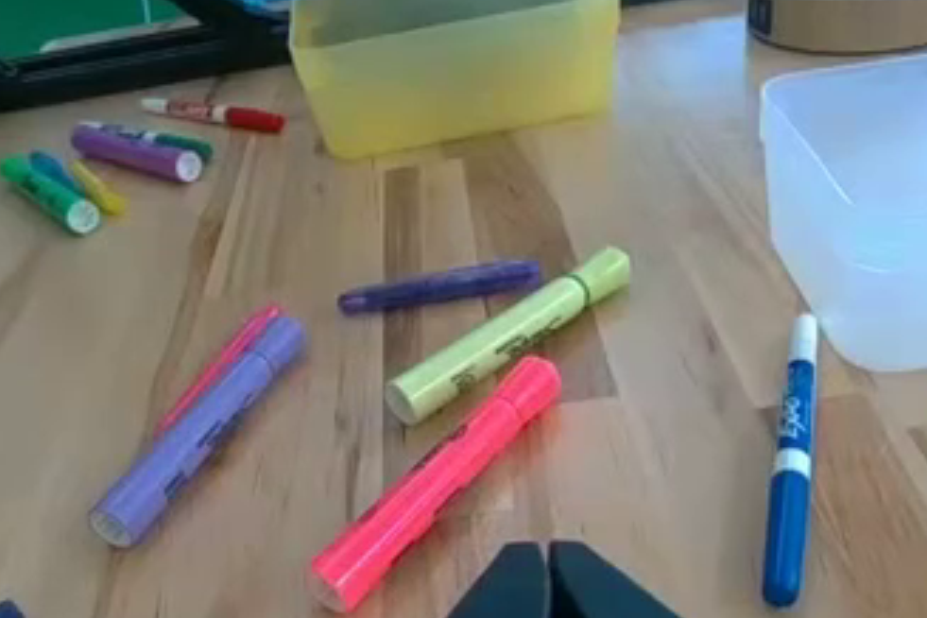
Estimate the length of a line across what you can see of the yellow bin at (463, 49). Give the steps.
True size ≈ 18.0 cm
Edges: (302, 80), (617, 20)
Size in the image = √((617 - 302)² + (80 - 20)²) = 321 px
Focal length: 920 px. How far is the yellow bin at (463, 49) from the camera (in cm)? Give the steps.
Distance from the camera = focal length × true size / size in the image = 920 × 18.0 / 321 = 51.6 cm
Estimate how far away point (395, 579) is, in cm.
28.4
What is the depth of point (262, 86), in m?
0.664
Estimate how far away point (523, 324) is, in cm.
35.6
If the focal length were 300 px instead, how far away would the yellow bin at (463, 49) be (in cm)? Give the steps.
Distance from the camera = focal length × true size / size in the image = 300 × 18.0 / 321 = 16.8 cm
